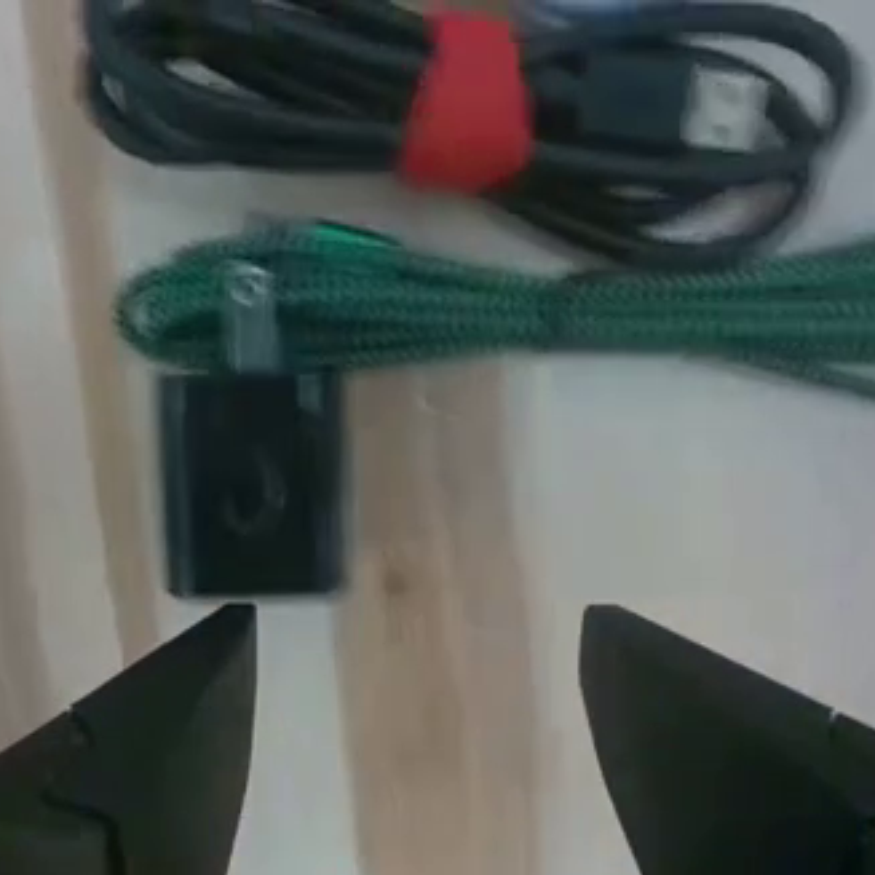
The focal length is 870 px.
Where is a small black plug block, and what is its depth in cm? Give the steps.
Position in the image: (252, 482)
Endpoints: (161, 485), (341, 485)
Apparent size = 341 - 161 = 180 px
True size: about 2.9 cm
Depth = focal length * true size / apparent size = 870 * 2.9 / 180 = 14.0 cm
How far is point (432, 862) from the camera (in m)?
0.183
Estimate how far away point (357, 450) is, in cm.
17.2
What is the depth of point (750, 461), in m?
0.170
